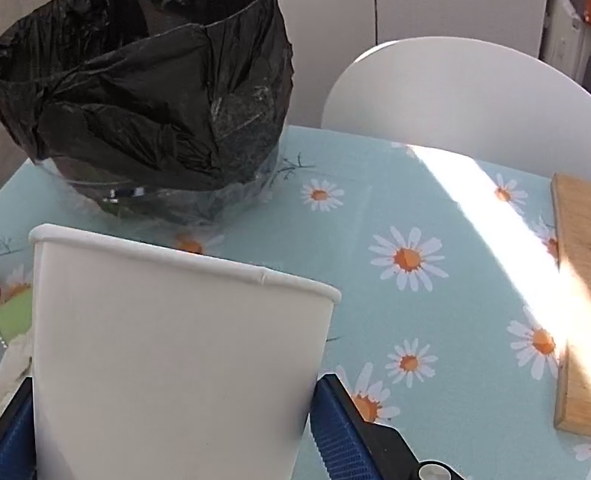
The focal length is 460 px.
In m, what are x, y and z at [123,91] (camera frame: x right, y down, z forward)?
(-0.097, -0.090, 0.249)

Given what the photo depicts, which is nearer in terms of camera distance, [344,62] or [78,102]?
[78,102]

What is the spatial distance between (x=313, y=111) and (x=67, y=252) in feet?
5.07

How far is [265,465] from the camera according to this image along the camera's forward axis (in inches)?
3.88

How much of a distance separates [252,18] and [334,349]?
0.23 meters

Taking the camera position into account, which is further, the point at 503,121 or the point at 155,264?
the point at 503,121

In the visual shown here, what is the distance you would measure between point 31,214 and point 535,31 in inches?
51.48

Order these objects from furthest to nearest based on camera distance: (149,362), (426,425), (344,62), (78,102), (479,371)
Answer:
(344,62) → (479,371) → (426,425) → (78,102) → (149,362)

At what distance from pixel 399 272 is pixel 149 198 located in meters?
0.20

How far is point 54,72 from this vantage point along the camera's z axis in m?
0.38

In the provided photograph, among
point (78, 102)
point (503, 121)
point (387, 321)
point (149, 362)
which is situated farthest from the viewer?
point (503, 121)

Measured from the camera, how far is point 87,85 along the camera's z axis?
0.778 ft

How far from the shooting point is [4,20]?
23.60 inches

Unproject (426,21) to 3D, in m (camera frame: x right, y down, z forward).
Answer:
(0.409, -0.614, 1.184)

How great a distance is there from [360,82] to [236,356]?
480 millimetres

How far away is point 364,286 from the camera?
13.93 inches

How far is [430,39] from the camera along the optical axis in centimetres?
49.1

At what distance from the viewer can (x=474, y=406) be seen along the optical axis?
28.7 centimetres

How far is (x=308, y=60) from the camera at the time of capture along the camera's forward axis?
140.5 cm

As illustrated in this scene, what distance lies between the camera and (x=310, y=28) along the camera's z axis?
1.31 meters

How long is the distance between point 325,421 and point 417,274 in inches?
10.62

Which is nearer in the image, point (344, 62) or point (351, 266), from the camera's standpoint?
point (351, 266)

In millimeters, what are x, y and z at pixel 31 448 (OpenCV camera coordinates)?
(-58, 49, 85)
